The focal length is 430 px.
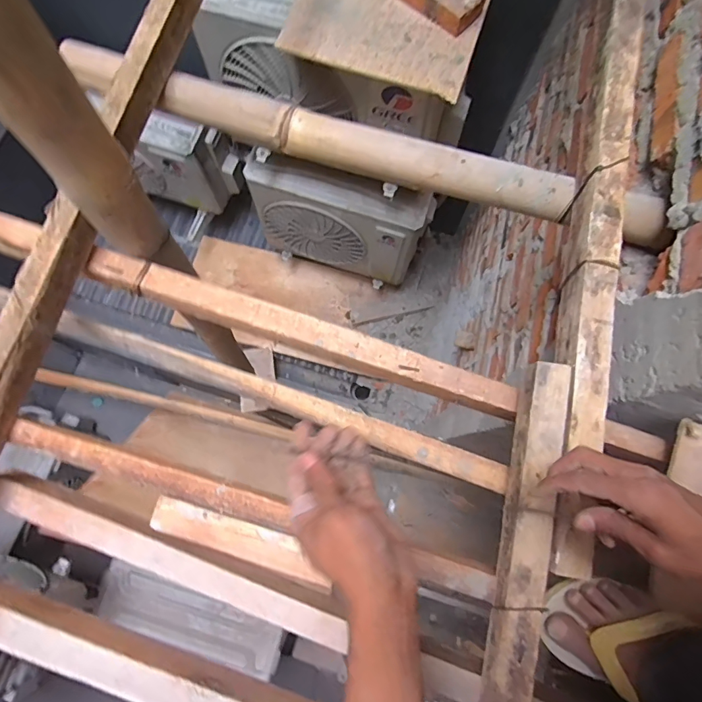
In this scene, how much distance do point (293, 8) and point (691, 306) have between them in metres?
1.020

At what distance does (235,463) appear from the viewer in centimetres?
222.4

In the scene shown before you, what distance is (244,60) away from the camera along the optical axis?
1.084 m

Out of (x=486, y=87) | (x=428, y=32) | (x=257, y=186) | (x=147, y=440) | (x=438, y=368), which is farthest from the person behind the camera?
(x=147, y=440)

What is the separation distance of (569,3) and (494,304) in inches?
29.31

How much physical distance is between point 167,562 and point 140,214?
1.352ft

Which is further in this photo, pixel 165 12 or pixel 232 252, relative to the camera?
pixel 232 252

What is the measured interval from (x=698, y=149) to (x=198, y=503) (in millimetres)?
706

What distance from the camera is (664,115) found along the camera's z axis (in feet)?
1.949

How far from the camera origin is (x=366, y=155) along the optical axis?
622mm

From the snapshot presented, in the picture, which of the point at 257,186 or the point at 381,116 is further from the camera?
the point at 257,186

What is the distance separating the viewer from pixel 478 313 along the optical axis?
51.26 inches

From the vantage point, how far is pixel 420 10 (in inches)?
37.76

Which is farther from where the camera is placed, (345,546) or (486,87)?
(486,87)

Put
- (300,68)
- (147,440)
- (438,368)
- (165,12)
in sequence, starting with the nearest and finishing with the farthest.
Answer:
(438,368) → (165,12) → (300,68) → (147,440)

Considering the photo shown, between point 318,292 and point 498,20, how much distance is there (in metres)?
1.319

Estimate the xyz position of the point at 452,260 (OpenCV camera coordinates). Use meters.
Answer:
(0.521, -0.467, 2.241)

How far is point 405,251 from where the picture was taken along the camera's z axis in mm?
1704

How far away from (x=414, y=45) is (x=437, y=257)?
1.280 metres

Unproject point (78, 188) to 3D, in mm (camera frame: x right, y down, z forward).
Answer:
(-282, -168, 450)

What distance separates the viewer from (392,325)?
2.118 m

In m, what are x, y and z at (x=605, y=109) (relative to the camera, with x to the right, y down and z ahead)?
(0.311, -0.295, 0.538)

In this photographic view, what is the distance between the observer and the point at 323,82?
1099mm
